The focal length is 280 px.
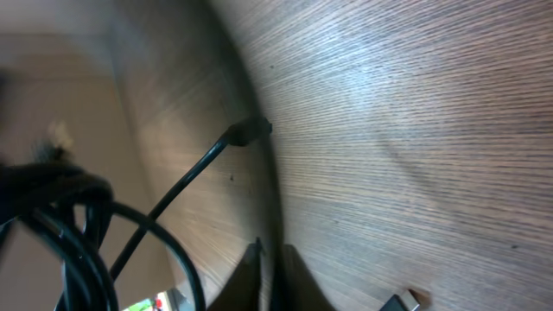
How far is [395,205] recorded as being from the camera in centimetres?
18.9

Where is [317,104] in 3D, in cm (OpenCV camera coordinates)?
(3.5, -3.9, 22.1)

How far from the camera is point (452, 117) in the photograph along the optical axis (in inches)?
5.83

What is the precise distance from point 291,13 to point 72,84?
0.745m

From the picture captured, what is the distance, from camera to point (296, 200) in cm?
27.3

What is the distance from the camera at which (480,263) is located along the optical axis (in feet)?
0.508

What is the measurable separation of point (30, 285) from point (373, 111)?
2.923ft

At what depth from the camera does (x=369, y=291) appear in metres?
0.227

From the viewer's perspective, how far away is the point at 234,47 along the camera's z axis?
292 mm

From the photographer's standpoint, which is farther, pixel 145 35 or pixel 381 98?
pixel 145 35

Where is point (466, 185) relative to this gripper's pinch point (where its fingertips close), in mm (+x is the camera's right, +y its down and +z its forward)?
(105, -18, 56)

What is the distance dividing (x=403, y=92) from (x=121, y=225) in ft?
2.754

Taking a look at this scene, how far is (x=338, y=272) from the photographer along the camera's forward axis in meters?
0.252

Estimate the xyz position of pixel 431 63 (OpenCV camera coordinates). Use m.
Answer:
(0.085, -0.049, 0.149)

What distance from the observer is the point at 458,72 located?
0.460 feet

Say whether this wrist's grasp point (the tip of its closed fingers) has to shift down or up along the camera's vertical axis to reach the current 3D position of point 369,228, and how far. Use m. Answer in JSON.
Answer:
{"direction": "down", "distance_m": 0.021}

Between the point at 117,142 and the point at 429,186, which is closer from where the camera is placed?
the point at 429,186

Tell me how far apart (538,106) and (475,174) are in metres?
0.041

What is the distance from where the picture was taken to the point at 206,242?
52.4cm

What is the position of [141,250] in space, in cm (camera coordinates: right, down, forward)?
(-39.9, 28.7, 84.0)

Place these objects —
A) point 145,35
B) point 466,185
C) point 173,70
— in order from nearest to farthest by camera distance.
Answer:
point 466,185 < point 173,70 < point 145,35

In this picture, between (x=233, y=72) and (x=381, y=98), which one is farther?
(x=233, y=72)

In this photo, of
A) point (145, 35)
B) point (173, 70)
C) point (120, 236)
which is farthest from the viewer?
point (120, 236)

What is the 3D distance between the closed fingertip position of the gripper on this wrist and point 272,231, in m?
0.237

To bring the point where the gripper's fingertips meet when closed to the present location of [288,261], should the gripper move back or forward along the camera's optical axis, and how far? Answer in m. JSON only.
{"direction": "back", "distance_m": 0.017}

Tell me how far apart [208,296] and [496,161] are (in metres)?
0.626

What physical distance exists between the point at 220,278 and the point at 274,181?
0.311 metres
